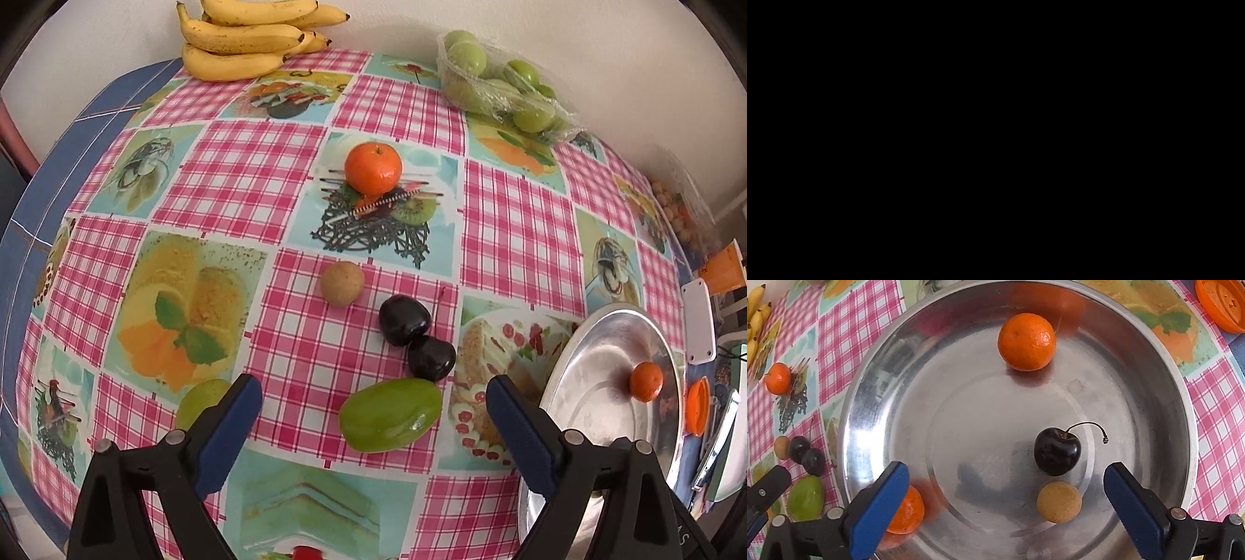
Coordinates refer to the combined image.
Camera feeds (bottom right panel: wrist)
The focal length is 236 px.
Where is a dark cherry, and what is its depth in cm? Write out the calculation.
Pixel: (1057, 451)
Endpoints: (1054, 427), (1078, 459)
Span in pixels = sqrt((1078 - 1054)^2 + (459 - 427)^2) = 40 px
Physical span ≈ 2.3 cm
Distance from the camera = focal length * physical span / span in pixels = 236 * 2.3 / 40 = 13.6 cm
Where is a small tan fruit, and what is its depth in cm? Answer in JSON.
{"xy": [1058, 502], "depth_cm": 11.9}
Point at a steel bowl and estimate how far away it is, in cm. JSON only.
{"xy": [1188, 431], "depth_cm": 10.4}
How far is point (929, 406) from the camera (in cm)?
16.7
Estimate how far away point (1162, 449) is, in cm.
12.1
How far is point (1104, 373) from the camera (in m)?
0.15
